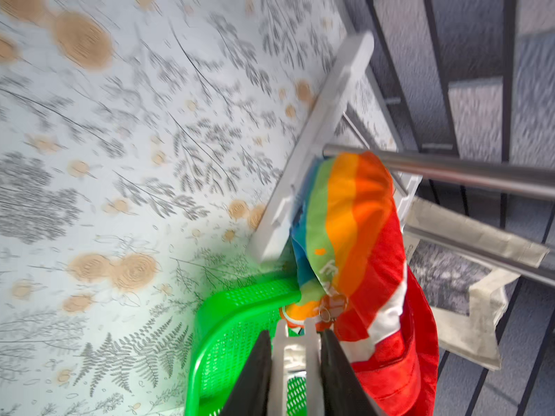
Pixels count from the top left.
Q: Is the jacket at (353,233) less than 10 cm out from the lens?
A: no
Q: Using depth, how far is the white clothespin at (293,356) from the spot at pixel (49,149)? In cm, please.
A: 27.0
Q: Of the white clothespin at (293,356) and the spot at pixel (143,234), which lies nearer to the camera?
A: white clothespin at (293,356)
